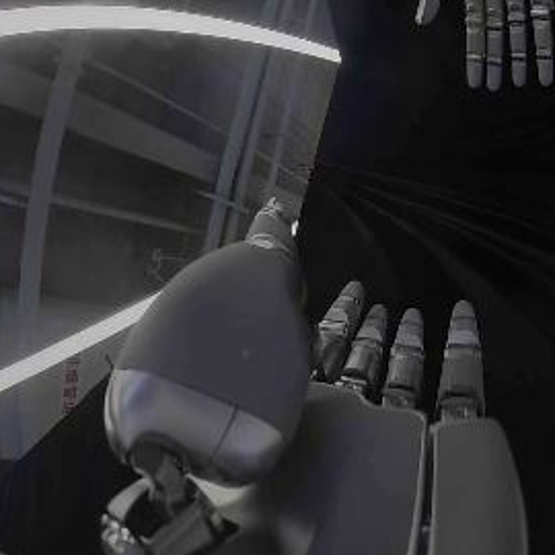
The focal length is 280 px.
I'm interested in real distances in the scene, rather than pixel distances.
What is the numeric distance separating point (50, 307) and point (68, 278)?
247 millimetres

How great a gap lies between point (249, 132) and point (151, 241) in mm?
1177

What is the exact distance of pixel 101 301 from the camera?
2190 millimetres

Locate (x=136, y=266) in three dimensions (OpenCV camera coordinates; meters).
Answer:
(-1.231, -0.049, 2.311)

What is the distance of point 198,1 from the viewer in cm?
188.8

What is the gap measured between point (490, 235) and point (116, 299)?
8.559 ft

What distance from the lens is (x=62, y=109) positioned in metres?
1.325

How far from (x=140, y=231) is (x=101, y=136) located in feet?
2.533

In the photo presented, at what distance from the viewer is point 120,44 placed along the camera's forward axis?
5.050 ft

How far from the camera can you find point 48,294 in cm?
184.9

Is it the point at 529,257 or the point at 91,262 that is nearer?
the point at 529,257

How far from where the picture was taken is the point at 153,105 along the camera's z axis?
185.0cm

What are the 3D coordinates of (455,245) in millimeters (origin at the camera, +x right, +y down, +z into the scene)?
(583, -66, 818)

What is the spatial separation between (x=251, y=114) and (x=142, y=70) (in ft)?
3.356

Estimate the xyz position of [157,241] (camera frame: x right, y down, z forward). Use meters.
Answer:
(-1.060, -0.231, 2.358)

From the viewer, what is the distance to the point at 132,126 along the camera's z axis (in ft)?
5.708

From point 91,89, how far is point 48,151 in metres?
0.476

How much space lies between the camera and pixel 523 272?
25.89 inches

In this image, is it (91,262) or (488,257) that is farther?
(91,262)

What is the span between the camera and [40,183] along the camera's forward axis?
1344 mm
